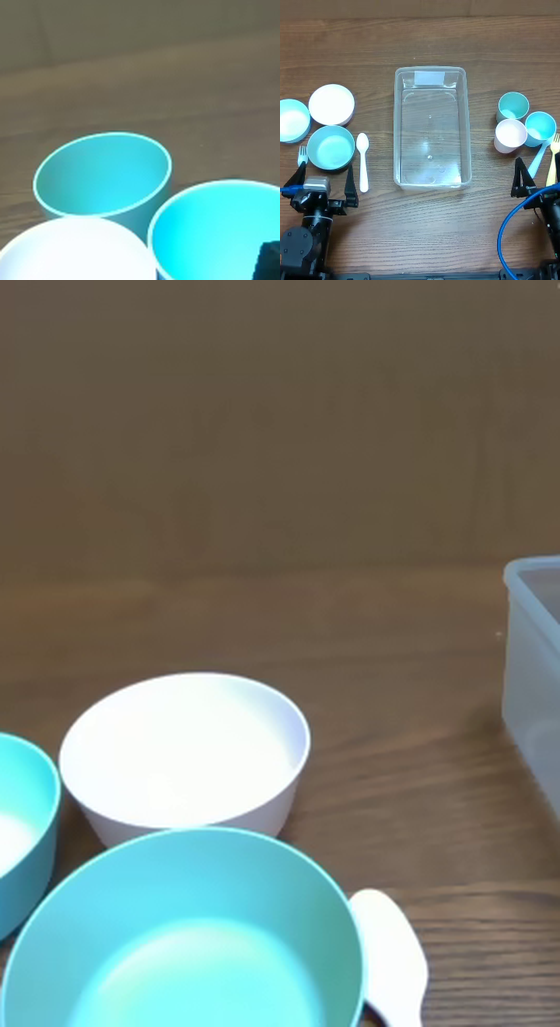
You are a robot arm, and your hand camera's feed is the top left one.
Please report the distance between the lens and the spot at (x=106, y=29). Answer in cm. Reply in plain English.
Roughly 60.9 cm from the viewpoint.
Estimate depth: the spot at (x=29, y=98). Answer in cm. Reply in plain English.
Its depth is about 56.8 cm.
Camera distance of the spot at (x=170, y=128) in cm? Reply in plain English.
Close to 48.0 cm.
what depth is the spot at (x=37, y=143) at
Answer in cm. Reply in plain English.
48.7 cm from the camera.
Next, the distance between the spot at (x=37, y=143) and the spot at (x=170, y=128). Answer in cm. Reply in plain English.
I get 12.4 cm.
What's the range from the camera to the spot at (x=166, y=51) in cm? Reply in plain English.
Estimated at 62.1 cm.
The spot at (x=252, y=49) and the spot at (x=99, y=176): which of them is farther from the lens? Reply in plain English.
The spot at (x=252, y=49), by depth.
